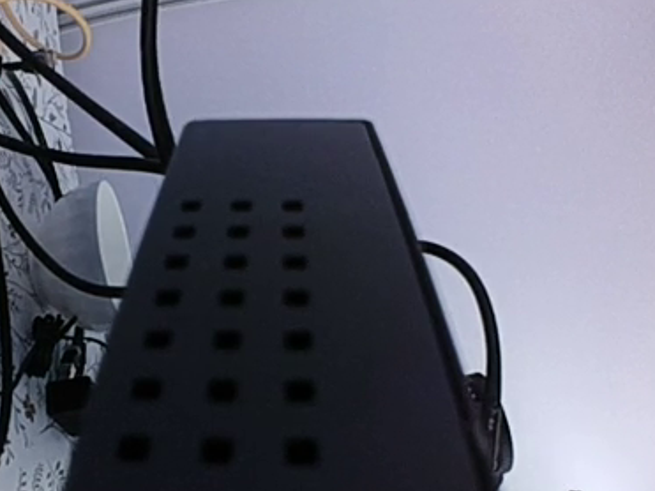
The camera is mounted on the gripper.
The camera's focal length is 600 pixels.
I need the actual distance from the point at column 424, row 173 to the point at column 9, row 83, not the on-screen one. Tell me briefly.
Around 0.49 metres.
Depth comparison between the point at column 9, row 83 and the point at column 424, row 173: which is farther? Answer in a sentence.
That would be the point at column 424, row 173.
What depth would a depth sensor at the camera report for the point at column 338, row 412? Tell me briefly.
About 0.04 metres.
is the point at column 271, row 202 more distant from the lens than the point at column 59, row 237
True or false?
false
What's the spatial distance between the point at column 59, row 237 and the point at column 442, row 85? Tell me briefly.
About 0.54 metres apart.
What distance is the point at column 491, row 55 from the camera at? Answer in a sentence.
That's 0.77 metres.
